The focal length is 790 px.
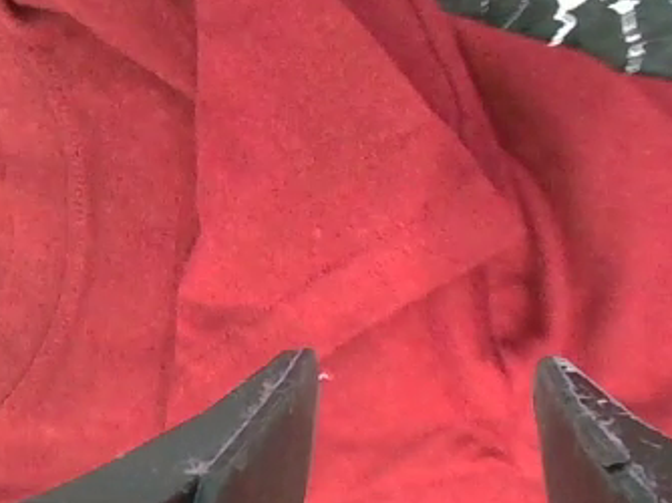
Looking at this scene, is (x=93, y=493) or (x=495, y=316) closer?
(x=93, y=493)

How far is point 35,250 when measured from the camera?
0.258 m

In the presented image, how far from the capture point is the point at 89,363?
0.263 m

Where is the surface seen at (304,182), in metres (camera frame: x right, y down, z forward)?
(-0.008, -0.018, 0.211)

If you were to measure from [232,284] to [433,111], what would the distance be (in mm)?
78

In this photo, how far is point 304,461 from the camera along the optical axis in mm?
140

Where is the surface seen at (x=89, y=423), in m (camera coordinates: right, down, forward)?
(-0.080, 0.057, 0.267)

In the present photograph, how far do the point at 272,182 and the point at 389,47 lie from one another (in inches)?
1.86

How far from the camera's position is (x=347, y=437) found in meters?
0.251

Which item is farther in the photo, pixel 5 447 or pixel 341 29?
pixel 5 447

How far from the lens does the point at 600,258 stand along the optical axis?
216 millimetres

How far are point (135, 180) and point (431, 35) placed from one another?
0.332ft

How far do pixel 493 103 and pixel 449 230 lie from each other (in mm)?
39

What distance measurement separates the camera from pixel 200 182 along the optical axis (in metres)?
0.226

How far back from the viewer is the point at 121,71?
9.49 inches

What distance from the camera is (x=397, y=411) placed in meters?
0.247

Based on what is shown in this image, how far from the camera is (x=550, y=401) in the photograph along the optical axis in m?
0.133

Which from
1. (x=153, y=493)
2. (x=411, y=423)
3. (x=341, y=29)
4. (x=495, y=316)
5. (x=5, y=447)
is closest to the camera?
(x=153, y=493)

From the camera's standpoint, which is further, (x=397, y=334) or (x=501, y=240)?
(x=397, y=334)

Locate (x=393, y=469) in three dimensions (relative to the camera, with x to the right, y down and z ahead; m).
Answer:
(0.019, 0.071, 0.251)

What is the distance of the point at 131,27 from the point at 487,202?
107 millimetres

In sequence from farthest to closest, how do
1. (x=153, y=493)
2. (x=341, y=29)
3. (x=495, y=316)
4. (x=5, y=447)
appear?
(x=5, y=447) > (x=495, y=316) > (x=341, y=29) > (x=153, y=493)
